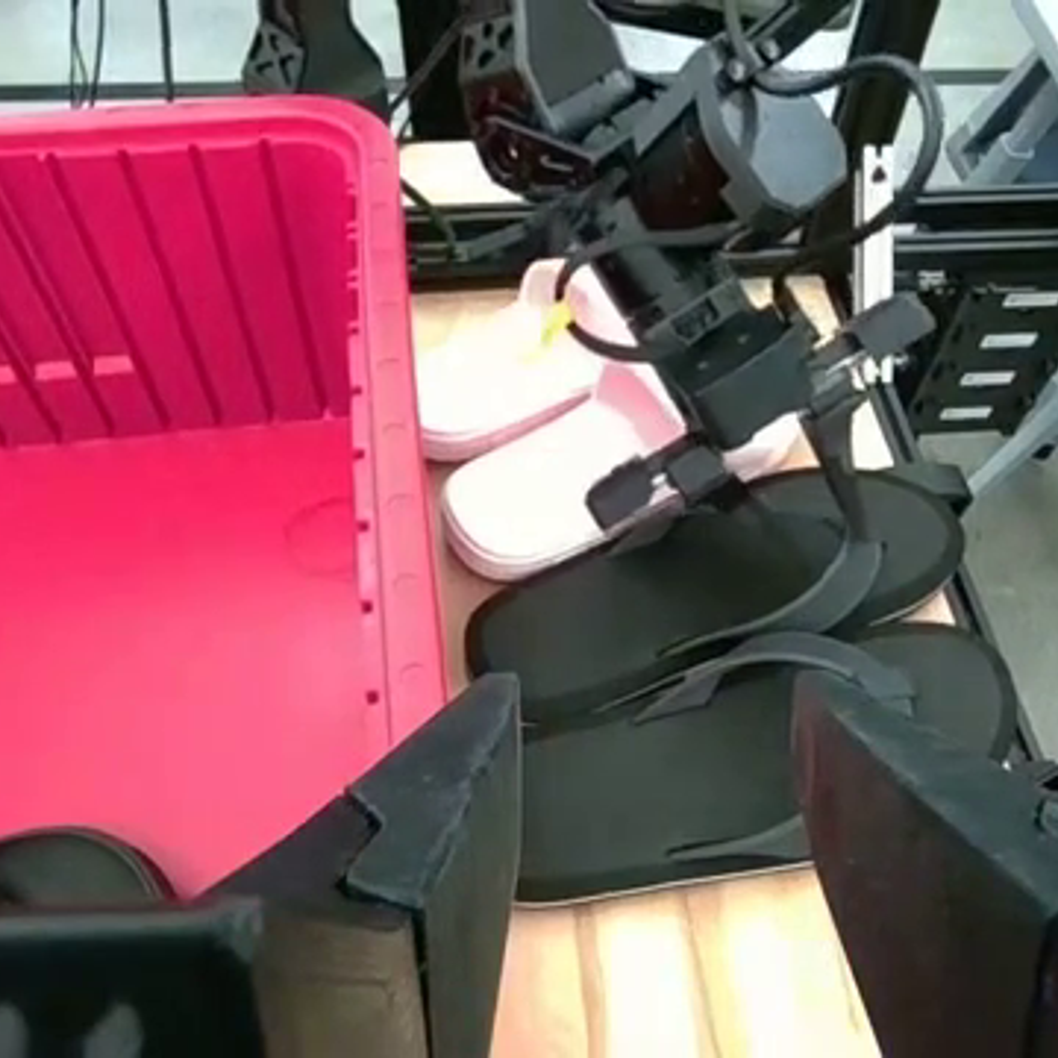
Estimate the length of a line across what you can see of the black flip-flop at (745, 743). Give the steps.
Actual size ≈ 10.2 cm
Edge pixels: (711, 661), (794, 862)
Size in pixels = √((794 - 711)² + (862 - 661)²) = 217 px
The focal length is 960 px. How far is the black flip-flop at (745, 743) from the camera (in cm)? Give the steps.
Distance from the camera = focal length × actual size / size in pixels = 960 × 10.2 / 217 = 45.1 cm
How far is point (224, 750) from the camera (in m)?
0.472
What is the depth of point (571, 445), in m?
0.566
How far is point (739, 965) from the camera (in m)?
0.427
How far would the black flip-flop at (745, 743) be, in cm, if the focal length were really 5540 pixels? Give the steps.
Distance from the camera = focal length × actual size / size in pixels = 5540 × 10.2 / 217 = 260.4 cm
